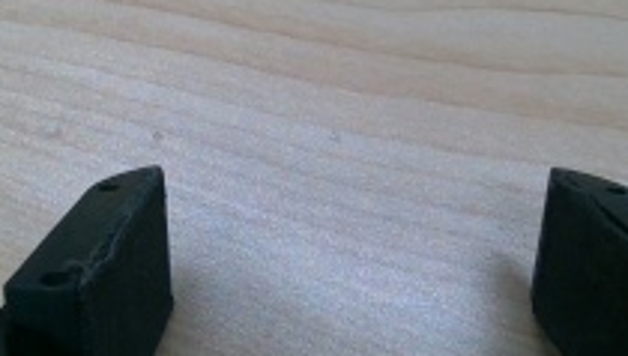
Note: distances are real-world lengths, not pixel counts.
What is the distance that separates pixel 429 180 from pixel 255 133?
3.3cm

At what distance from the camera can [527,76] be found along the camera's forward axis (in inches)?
5.16

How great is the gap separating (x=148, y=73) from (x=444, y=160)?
0.06 metres

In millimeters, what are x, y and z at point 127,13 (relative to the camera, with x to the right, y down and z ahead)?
(-40, -35, 138)

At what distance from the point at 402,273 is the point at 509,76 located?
49mm

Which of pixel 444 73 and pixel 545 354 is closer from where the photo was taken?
pixel 545 354

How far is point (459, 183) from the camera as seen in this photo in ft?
0.39

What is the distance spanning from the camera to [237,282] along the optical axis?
0.354ft

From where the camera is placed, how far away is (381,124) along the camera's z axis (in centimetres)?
12.5

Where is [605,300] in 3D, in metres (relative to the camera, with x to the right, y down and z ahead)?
(0.035, 0.015, 0.078)

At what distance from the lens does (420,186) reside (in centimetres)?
11.8

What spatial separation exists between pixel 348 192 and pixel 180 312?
0.04m

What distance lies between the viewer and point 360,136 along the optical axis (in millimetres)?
123

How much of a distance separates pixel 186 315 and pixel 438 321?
0.04m

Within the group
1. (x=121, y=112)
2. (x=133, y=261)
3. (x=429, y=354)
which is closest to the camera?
(x=133, y=261)

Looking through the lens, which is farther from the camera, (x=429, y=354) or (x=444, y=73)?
(x=444, y=73)

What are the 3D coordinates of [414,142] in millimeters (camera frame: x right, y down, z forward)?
(19, -7, 123)

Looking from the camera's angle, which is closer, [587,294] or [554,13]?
[587,294]

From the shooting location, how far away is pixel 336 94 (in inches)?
5.04

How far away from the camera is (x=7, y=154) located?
12.0 cm

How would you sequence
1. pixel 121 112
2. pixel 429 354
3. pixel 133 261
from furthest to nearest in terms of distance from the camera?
pixel 121 112 > pixel 429 354 > pixel 133 261

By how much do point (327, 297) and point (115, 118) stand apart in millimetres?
54

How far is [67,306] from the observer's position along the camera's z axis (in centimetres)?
6.0
